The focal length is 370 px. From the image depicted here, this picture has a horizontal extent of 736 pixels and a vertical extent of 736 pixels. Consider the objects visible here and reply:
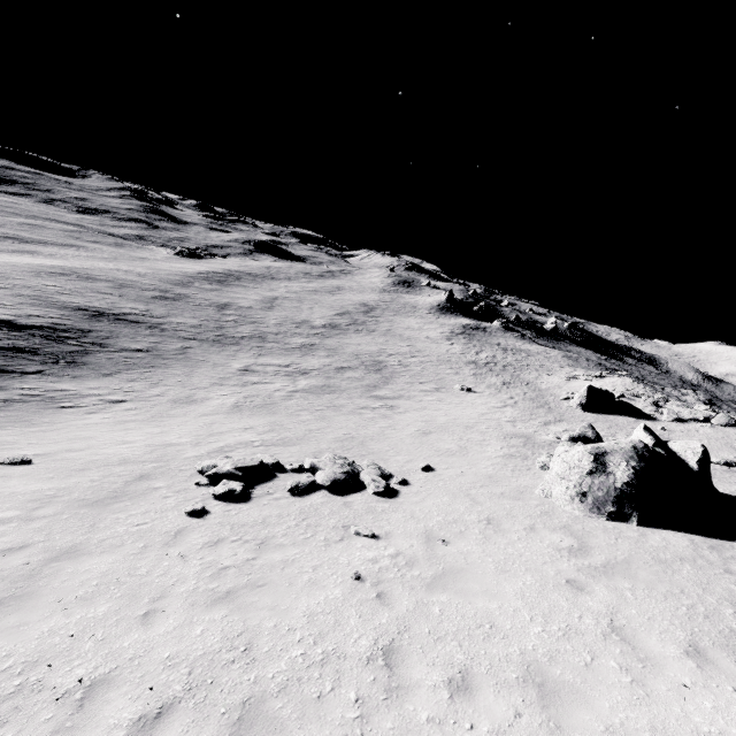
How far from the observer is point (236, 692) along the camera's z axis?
5.11 metres

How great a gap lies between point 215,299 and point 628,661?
6000 cm

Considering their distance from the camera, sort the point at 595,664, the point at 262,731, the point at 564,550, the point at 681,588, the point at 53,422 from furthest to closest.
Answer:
the point at 53,422 > the point at 564,550 > the point at 681,588 > the point at 595,664 > the point at 262,731

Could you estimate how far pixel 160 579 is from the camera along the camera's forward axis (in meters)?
7.47

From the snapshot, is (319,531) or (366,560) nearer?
(366,560)

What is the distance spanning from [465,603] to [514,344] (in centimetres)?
6459

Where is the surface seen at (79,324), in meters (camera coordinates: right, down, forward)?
(-23.75, -3.56, 30.34)

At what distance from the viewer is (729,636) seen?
658 centimetres

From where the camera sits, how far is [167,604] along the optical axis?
6.77 m

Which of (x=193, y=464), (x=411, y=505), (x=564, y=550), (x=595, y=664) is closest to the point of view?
(x=595, y=664)

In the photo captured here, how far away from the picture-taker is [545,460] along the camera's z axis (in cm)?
1545

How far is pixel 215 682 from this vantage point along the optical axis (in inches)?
207

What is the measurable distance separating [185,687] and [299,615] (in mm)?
1962

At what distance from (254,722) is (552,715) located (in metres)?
3.96

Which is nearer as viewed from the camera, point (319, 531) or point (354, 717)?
point (354, 717)

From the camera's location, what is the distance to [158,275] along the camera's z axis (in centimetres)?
6375

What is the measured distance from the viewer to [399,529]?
995cm

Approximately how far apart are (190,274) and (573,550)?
261ft

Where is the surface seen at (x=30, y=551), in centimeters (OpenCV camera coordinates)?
(-744, 405, 812)

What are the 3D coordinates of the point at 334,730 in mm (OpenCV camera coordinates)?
(-430, 4595, 4660)

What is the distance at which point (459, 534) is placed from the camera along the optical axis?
9.85 metres

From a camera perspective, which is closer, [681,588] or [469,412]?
[681,588]

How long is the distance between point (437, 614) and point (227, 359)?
30.0 meters
